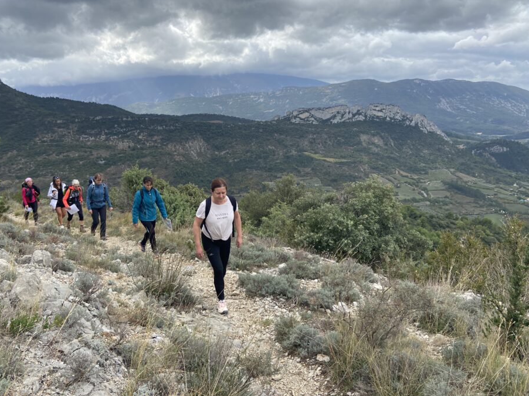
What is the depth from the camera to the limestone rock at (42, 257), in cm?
503.5
